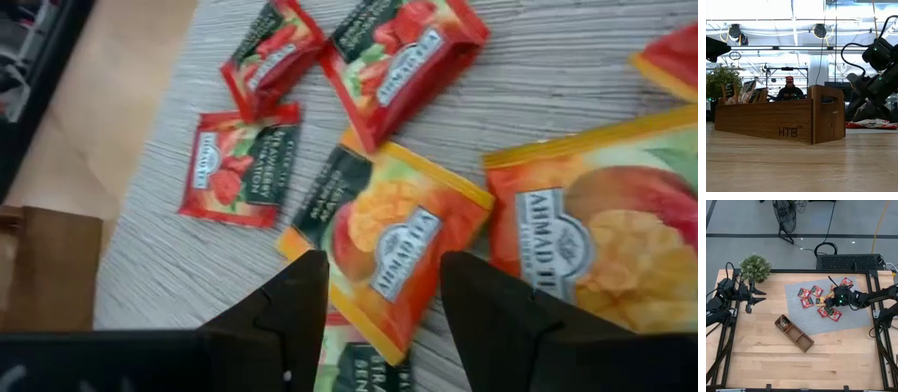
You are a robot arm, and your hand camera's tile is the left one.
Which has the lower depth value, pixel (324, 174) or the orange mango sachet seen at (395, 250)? orange mango sachet seen at (395, 250)
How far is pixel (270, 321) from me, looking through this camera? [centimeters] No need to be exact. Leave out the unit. 6
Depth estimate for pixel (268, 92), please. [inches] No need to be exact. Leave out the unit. 7
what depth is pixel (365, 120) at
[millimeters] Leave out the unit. 145
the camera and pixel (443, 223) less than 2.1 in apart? No
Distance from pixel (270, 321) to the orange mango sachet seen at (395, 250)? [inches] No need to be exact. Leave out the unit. 3
